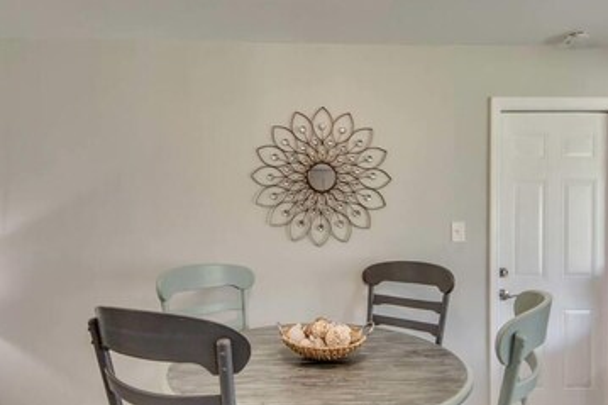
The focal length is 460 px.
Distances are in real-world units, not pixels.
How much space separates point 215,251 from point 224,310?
0.34 meters

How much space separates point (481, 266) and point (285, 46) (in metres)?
1.64

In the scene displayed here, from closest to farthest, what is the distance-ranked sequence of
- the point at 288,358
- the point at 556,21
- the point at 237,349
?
the point at 237,349 → the point at 288,358 → the point at 556,21

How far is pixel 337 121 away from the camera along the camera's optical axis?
8.71 ft

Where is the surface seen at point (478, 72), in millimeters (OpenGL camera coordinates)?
(989, 717, -2637)

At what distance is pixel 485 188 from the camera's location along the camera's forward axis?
2562 mm

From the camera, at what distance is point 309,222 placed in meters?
2.61

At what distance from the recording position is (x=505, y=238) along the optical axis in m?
2.58

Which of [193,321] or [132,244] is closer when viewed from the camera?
[193,321]

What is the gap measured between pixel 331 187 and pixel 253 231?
500mm

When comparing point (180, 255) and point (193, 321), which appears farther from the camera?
point (180, 255)

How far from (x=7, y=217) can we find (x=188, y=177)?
1002 mm

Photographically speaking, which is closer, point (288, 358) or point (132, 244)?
point (288, 358)

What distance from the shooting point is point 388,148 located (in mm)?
2630

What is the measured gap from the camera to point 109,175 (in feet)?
8.83

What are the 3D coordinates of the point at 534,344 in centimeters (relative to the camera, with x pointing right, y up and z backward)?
(52, -32, -96)

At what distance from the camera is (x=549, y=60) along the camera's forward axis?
8.60 feet

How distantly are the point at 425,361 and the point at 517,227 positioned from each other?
1.39 meters

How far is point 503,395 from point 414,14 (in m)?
1.89

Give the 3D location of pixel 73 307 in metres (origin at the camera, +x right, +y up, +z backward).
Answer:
(-1.26, -0.60, -2.63)

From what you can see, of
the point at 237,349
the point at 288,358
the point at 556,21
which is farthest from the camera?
the point at 556,21

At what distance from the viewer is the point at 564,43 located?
2551 millimetres

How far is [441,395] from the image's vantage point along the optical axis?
1214 mm
